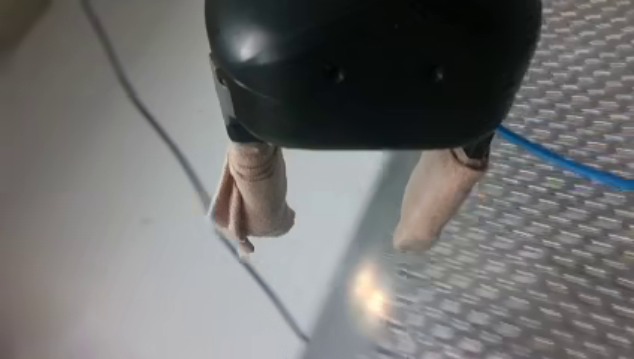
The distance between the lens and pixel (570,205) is thirteen inches.
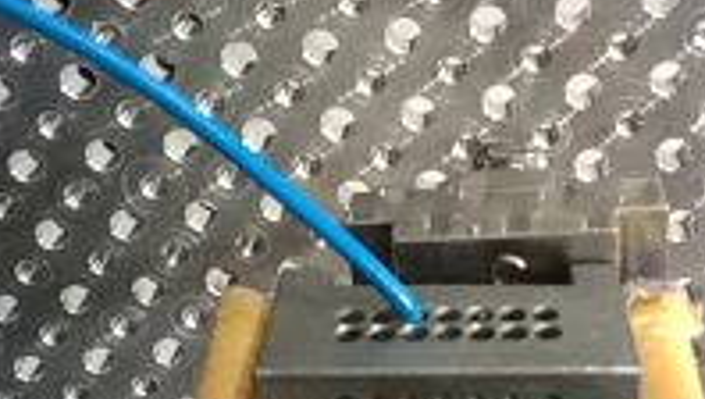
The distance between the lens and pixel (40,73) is eleven inches.
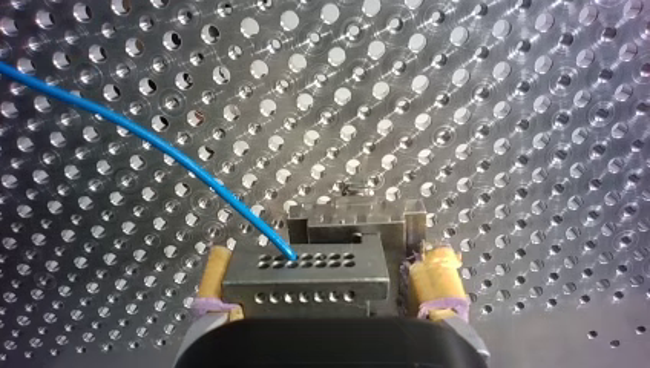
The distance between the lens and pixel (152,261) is twelve inches.
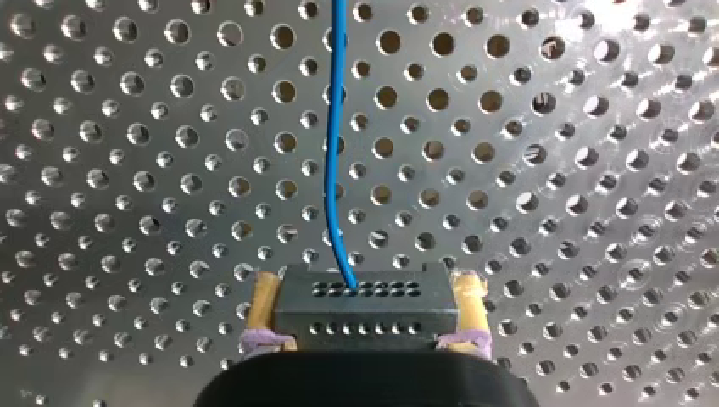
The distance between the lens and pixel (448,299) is four inches.
